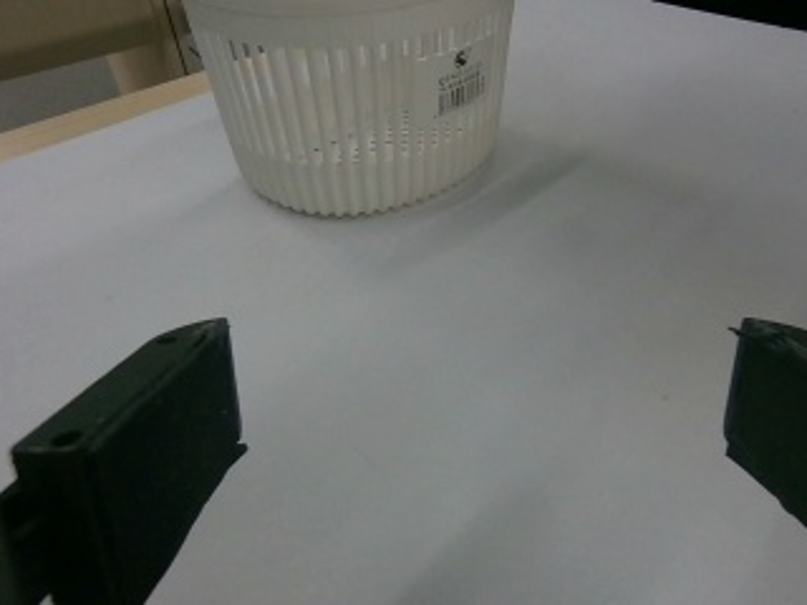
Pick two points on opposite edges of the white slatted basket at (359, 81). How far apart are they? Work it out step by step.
Real size ≈ 13.4 cm
Edges: (220, 108), (500, 108)
Size in the image = 500 - 220 = 280 px
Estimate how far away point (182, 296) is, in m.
0.23
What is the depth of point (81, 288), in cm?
23.0
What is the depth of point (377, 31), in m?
0.21
